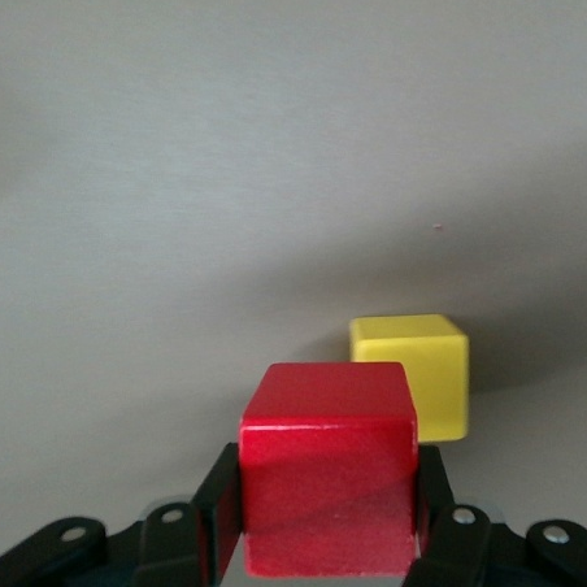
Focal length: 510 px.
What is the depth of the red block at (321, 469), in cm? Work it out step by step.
Actual size ≈ 4.9 cm
Edge pixels: (242, 471), (416, 467)
Apparent size = sqrt((416 - 242)^2 + (471 - 467)^2) = 174 px
Depth = focal length * actual size / apparent size = 510 * 4.9 / 174 = 14.4 cm
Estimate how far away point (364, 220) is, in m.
0.253
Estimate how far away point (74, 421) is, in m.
0.261
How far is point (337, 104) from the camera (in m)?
0.242
